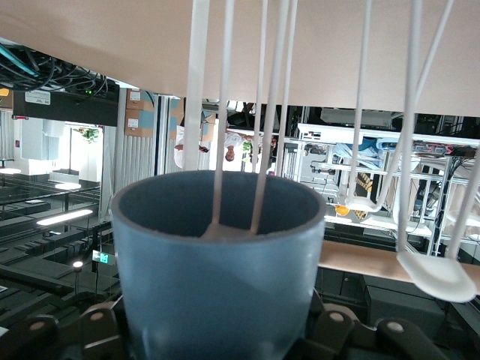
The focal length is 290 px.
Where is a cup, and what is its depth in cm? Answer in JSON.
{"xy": [222, 299], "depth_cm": 8.1}
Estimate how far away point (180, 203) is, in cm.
13.2
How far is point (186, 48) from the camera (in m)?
0.39
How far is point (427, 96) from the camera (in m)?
0.53
